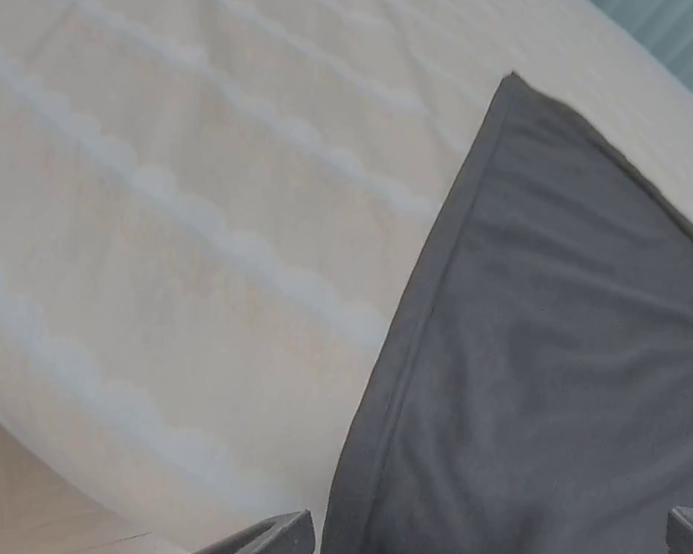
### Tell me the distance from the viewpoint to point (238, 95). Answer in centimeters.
21 cm

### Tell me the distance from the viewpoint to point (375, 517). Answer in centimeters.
12 cm

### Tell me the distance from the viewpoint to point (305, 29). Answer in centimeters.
27 cm

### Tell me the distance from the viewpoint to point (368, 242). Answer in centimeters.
18 cm

